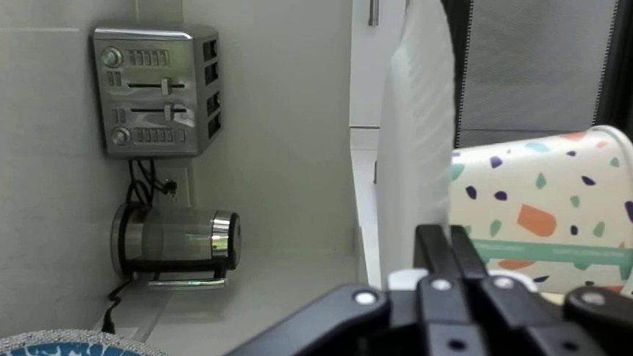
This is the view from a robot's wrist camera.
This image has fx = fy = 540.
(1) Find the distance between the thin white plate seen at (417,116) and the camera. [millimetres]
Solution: Estimated at 182 mm.
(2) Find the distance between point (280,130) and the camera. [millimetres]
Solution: Estimated at 1344 mm.
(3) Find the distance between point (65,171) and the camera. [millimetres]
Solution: Estimated at 938 mm.
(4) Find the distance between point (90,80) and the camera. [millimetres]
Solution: Estimated at 1033 mm.
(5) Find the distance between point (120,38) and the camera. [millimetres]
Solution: Estimated at 1009 mm.
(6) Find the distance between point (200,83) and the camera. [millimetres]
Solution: Estimated at 1078 mm.
